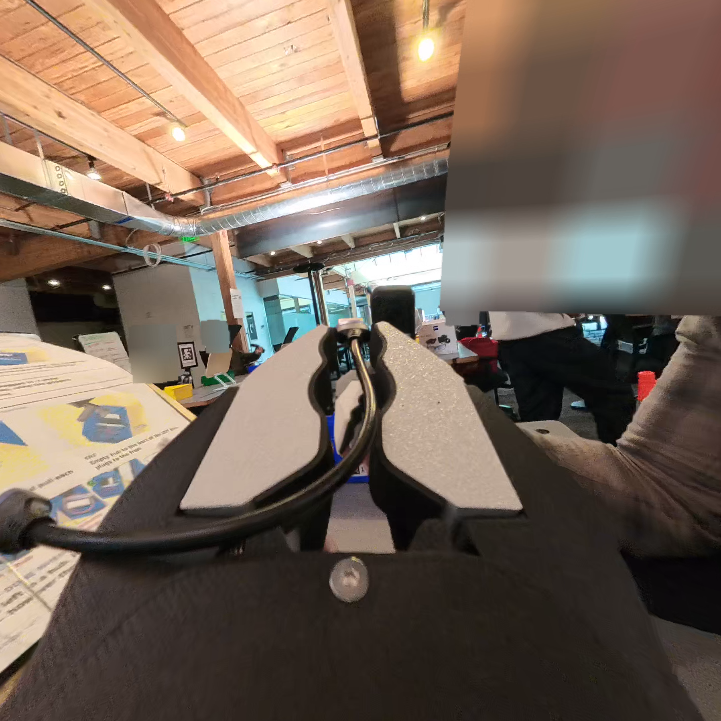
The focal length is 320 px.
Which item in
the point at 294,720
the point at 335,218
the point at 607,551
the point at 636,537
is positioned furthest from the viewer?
the point at 335,218

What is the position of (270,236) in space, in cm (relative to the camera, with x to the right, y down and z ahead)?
(-135.0, -186.0, 473.4)

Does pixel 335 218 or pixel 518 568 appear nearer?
pixel 518 568

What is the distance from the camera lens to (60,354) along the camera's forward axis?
409 mm

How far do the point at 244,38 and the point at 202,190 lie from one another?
2.242 meters

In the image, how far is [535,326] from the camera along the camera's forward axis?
149.6 centimetres

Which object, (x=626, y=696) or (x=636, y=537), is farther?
(x=636, y=537)

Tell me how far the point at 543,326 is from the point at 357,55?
2459 millimetres

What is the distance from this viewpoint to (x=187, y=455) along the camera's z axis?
0.236ft

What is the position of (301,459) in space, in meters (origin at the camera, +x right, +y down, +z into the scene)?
(-0.013, 0.022, 0.072)

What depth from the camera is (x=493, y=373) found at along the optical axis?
2.565 meters

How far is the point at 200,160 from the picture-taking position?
13.042 ft

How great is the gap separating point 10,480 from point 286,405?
0.302m

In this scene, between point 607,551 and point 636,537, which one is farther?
point 636,537

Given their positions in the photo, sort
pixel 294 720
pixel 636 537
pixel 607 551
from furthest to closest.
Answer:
pixel 636 537 > pixel 607 551 > pixel 294 720

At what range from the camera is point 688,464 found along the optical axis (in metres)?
0.346

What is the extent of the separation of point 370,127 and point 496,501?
4.049 m

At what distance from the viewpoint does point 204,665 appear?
41 mm

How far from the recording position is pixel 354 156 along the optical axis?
13.511 feet

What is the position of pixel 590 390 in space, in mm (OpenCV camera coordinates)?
(1013, 129, 1462)

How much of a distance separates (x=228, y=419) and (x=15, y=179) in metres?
3.825

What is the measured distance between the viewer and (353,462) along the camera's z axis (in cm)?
7.7

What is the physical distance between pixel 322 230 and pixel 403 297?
15.290 feet
